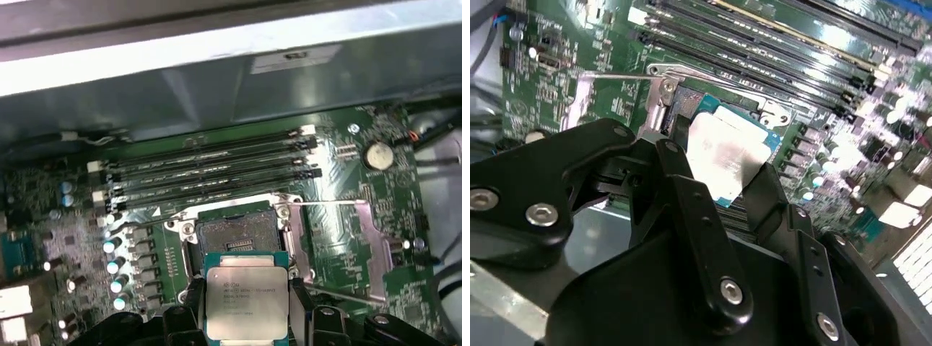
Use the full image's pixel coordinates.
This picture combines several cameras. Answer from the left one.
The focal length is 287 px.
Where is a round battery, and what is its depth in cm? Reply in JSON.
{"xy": [378, 154], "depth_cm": 21.0}
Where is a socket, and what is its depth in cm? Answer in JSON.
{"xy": [239, 231], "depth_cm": 21.0}
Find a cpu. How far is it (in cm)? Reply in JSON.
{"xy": [246, 298], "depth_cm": 15.1}
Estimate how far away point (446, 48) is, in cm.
12.2
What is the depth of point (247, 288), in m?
0.151
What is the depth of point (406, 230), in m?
0.218
